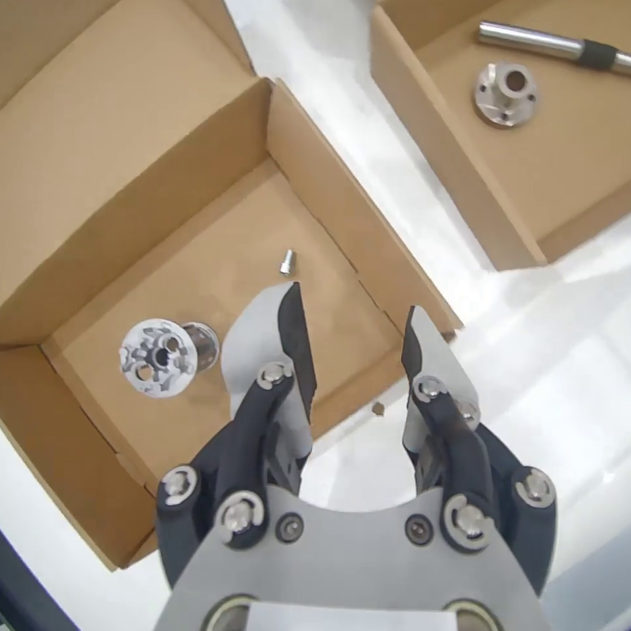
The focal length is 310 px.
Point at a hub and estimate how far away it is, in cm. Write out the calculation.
Location: (157, 358)
Edges: (140, 322), (192, 380)
Apparent span = √((192 - 140)² + (380 - 322)²) = 78 px
Actual span ≈ 5.8 cm
Depth = focal length × actual span / apparent span = 310 × 5.8 / 78 = 23.1 cm
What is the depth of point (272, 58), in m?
0.282
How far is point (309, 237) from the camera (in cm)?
27.8
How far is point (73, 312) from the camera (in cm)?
28.7
